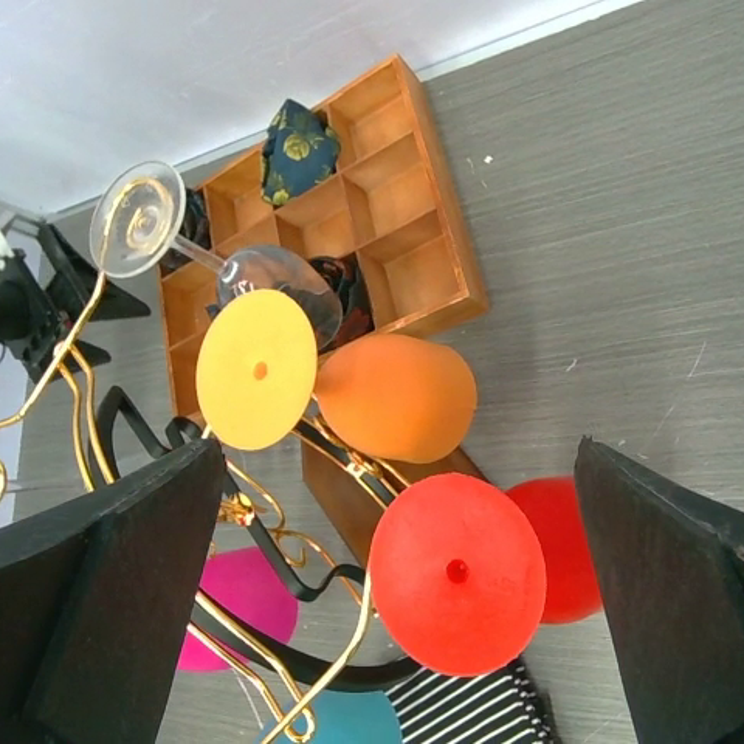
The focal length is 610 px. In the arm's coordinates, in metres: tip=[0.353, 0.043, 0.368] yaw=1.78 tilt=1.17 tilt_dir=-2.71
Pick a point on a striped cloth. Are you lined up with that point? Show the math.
Striped cloth: at (495, 709)
Where the gripper would land if it went straight down: (625, 503)
Offset right in the picture: about -0.105 m
Offset up in the picture: about -0.152 m
Picture right, in the arm's axes = (cos(yaw), sin(yaw)) = (cos(1.78), sin(1.78)) = (-0.208, 0.978)
Picture up, in the arm's axes = (-sin(yaw), cos(yaw)) = (-0.978, -0.208)
Move = offset right * picture right + offset up * picture up = -0.105 * (-0.208, 0.978) + (-0.152) * (-0.978, -0.208) = (0.170, -0.071) m
New position = tip + move = (0.353, 0.043) + (0.170, -0.071) = (0.523, -0.028) m
Distance to move = sqrt(0.170^2 + (-0.071)^2) = 0.184 m
Lined up (within 0.02 m)? 0.184 >= 0.02, so no
